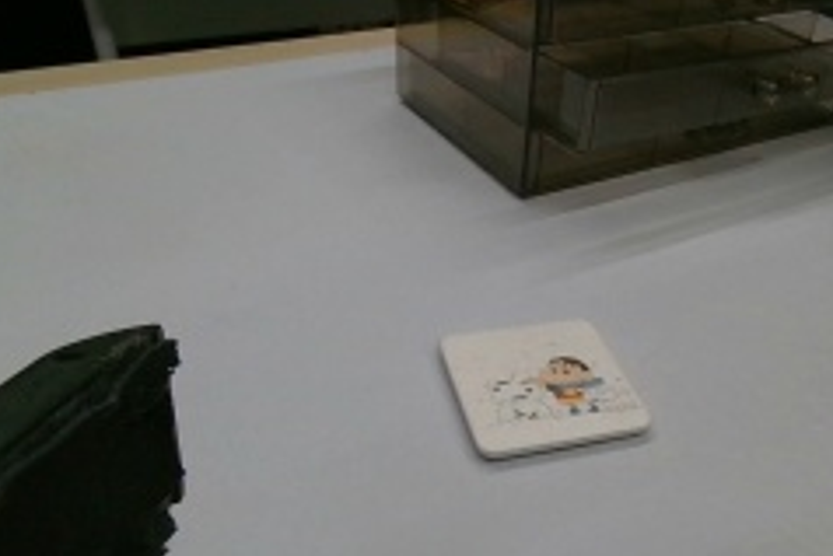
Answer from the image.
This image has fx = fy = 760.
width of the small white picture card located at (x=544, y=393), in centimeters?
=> 5.5 cm.
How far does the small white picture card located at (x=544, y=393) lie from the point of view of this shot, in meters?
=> 0.248 m.
